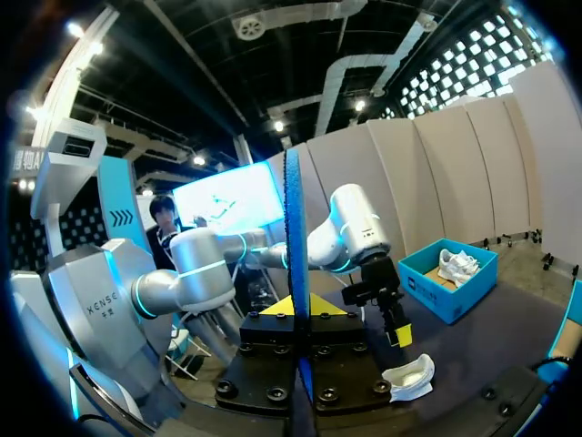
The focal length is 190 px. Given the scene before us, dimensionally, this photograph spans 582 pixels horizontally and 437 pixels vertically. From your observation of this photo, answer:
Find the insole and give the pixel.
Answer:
(294, 272)

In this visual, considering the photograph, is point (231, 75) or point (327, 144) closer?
point (327, 144)

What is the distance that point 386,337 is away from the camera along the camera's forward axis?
1.790 ft

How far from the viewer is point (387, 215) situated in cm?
187.1

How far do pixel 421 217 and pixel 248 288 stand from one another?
2.262 meters

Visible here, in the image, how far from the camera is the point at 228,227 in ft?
5.826

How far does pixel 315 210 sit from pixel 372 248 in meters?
1.678

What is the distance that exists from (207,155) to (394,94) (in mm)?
5917

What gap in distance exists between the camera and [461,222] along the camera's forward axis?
1830 mm

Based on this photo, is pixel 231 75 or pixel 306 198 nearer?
pixel 306 198

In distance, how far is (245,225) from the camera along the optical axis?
185.0 cm

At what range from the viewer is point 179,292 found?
0.340m

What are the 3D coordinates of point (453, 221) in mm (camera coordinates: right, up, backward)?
(1907, 29, -1909)

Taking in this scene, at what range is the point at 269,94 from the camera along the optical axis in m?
4.035

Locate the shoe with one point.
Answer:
(410, 377)

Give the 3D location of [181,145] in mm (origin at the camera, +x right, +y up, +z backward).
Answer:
(-3417, 2189, -4203)

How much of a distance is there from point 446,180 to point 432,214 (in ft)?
1.529

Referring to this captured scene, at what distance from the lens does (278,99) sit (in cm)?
437.3

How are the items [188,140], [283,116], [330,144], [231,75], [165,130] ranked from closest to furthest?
1. [330,144]
2. [231,75]
3. [165,130]
4. [188,140]
5. [283,116]
